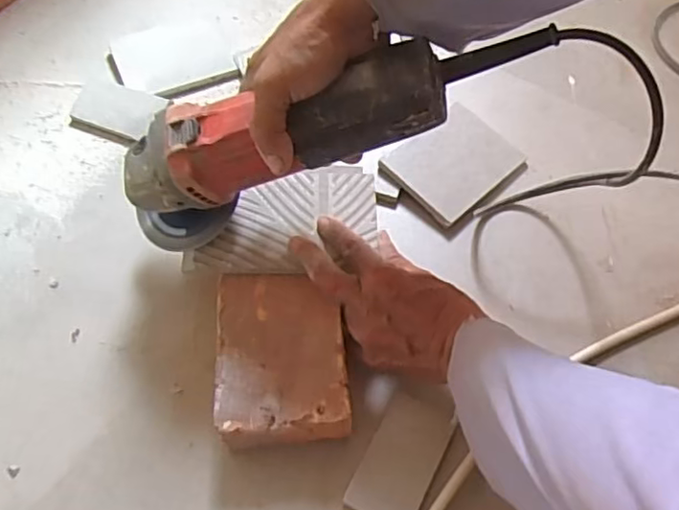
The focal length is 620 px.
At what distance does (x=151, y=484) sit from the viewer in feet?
1.48

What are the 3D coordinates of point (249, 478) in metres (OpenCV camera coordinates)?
(-0.067, 0.166, 0.457)

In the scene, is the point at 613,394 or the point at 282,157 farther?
the point at 282,157

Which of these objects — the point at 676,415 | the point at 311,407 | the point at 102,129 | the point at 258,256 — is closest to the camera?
the point at 676,415

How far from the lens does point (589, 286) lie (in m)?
0.54

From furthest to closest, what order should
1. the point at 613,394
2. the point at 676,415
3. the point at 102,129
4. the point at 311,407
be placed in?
the point at 102,129
the point at 311,407
the point at 613,394
the point at 676,415

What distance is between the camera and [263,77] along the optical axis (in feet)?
1.19

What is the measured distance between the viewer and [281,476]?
460 mm

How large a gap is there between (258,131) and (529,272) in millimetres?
292

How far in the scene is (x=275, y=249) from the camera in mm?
483

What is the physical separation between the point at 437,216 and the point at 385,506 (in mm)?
253

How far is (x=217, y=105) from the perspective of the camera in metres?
0.41

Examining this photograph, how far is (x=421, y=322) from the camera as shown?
1.412ft

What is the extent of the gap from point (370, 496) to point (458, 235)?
0.782ft

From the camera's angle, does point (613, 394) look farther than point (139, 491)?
No

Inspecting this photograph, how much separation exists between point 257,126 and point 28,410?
29.2cm

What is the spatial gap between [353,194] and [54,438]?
299 mm

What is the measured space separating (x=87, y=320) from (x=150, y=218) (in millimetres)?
105

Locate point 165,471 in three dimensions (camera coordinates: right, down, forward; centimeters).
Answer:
(-13.0, 16.0, 45.7)

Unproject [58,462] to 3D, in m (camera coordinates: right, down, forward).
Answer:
(-0.208, 0.154, 0.456)

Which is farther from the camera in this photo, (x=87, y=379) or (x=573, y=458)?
(x=87, y=379)

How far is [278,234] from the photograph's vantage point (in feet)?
1.61

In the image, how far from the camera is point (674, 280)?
0.54 meters
